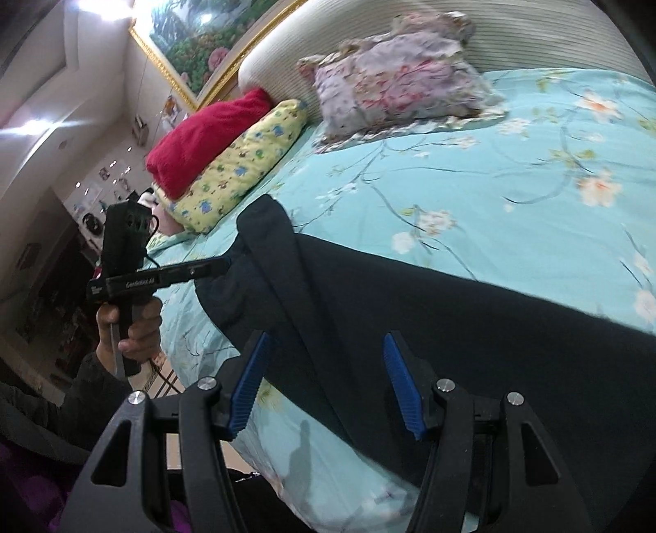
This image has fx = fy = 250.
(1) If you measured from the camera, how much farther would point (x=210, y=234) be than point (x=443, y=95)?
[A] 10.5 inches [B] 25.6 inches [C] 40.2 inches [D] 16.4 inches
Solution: [A]
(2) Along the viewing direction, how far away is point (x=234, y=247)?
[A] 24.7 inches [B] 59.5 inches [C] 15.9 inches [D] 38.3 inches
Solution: [C]
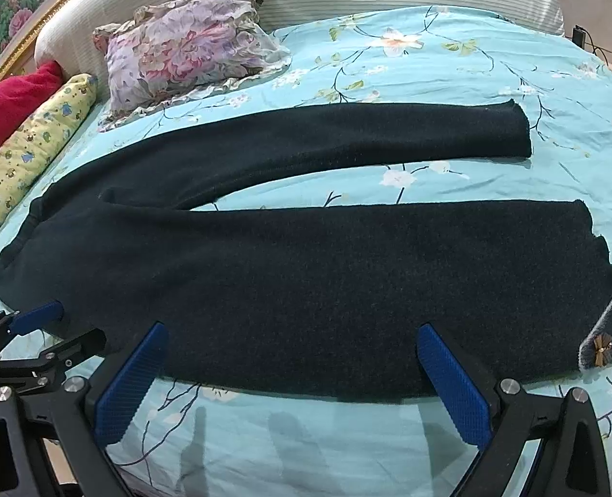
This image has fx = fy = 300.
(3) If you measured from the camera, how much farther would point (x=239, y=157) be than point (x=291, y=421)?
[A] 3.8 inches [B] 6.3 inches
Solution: [B]
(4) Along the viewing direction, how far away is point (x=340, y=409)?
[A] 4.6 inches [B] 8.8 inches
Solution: [A]
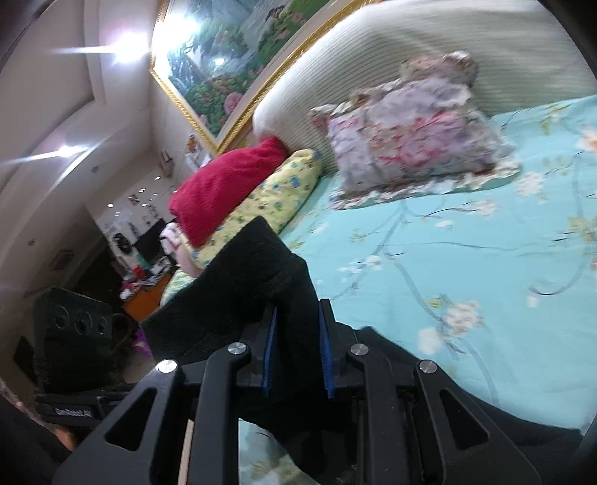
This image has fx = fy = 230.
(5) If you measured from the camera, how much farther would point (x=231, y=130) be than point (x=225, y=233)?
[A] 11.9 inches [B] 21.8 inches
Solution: [B]
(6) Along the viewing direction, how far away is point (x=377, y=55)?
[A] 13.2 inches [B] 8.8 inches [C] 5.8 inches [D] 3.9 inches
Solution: [A]
